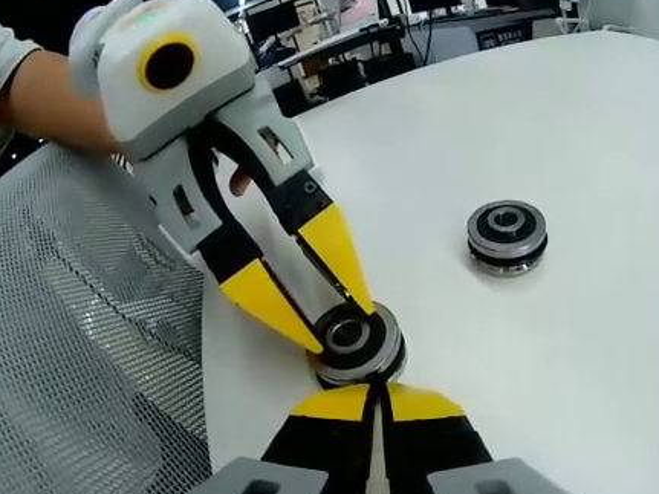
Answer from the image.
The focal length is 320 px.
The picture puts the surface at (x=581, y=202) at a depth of 15 centimetres.
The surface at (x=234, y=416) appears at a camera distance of 14 centimetres.
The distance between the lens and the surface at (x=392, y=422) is 8 centimetres.
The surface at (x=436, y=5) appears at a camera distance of 185 centimetres.
